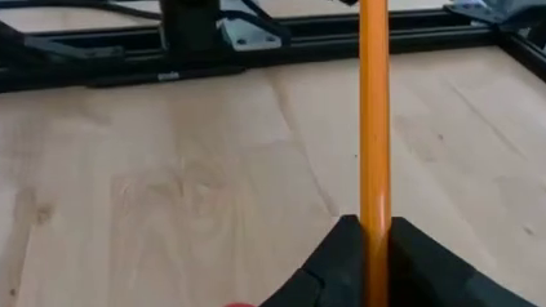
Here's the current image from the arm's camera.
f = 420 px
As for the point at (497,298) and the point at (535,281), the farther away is the point at (535,281).
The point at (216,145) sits 34.2 cm from the camera.
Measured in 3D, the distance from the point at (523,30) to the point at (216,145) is 41.8 cm.
